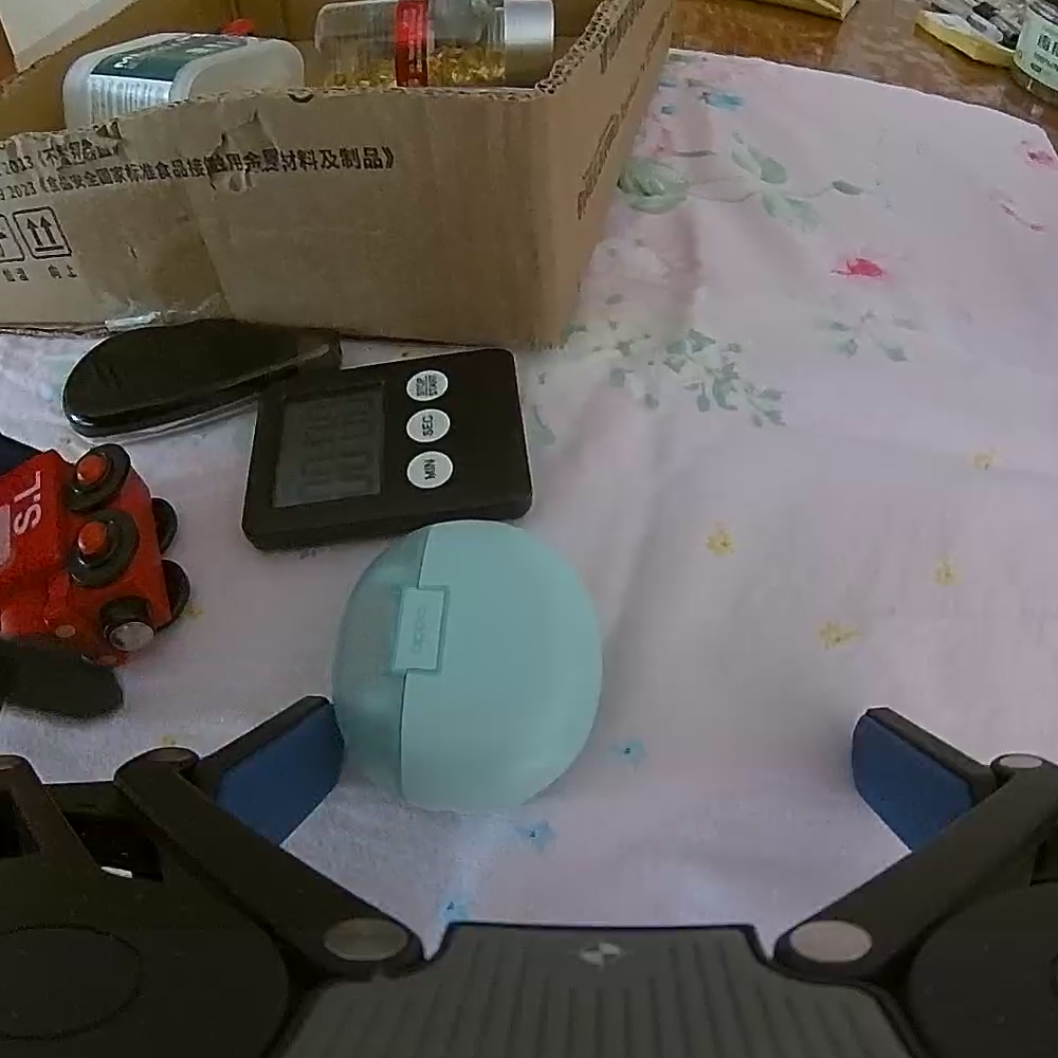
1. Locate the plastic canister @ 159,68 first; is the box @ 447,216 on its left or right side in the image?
right
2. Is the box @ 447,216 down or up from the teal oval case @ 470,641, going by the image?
up
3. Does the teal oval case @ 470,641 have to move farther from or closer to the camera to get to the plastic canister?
farther
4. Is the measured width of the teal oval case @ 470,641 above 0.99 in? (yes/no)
yes
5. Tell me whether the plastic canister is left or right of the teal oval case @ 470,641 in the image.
left
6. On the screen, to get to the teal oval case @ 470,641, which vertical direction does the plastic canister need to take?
down
